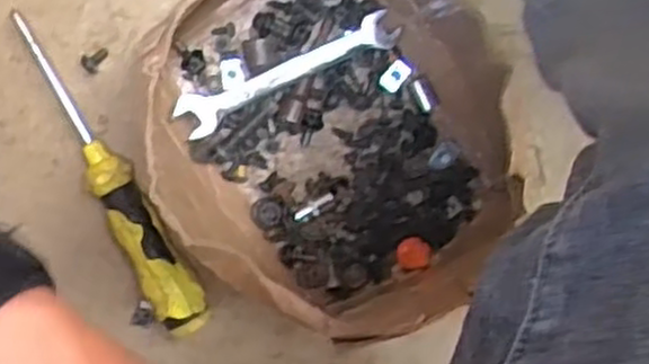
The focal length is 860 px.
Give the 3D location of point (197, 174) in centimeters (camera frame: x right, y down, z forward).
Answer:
(-7.2, -0.4, 48.1)

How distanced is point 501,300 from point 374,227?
0.740ft

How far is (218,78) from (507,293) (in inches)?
10.27

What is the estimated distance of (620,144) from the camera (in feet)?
0.86

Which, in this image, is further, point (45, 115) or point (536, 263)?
point (45, 115)

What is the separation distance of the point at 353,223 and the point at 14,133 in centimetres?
20.6

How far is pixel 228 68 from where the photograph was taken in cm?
48.9

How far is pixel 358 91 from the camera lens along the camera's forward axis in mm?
497

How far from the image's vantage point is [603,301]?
248 millimetres

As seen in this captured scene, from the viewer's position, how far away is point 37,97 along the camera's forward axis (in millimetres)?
485

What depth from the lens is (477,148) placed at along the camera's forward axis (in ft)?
1.64

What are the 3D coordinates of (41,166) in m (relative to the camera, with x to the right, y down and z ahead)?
(-0.166, -0.009, 0.491)

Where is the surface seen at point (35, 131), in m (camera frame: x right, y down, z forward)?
(-0.169, -0.030, 0.488)

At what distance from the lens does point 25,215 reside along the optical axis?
49.2cm

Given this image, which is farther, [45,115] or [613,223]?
[45,115]

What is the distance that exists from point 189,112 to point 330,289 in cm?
13.3

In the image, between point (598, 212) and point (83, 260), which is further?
point (83, 260)

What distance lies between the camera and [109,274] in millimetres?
500

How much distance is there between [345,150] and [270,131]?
0.148 ft

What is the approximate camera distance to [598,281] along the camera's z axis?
0.824 feet

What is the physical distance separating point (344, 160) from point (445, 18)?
98 mm
